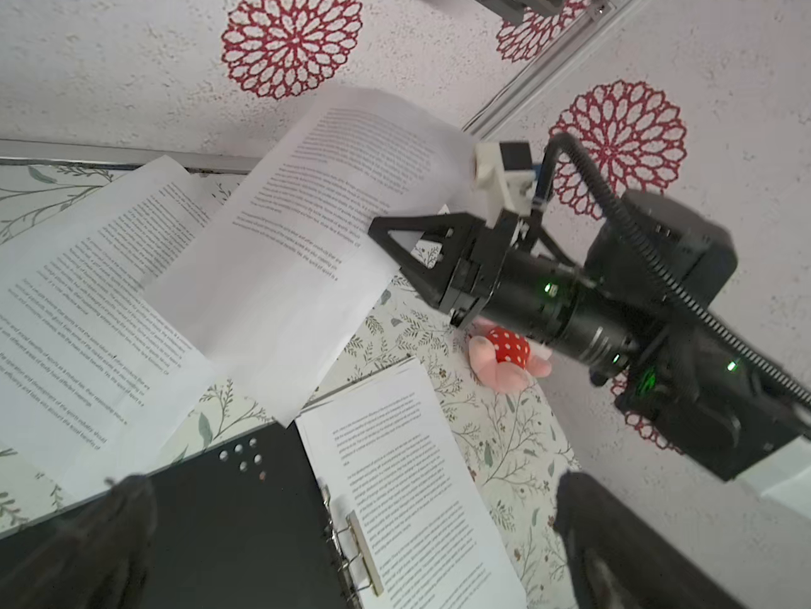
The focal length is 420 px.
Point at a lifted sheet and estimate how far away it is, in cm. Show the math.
Pixel: (304, 222)
Edges: (211, 363), (427, 112)
Size in the image = sqrt((427 - 211)^2 + (363 - 112)^2) = 331 px
Physical size: about 28.0 cm
Distance from the camera = focal length * physical size / size in the image = 420 * 28.0 / 331 = 35.5 cm
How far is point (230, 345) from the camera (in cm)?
28.7
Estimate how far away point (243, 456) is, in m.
0.398
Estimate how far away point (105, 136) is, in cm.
48.3
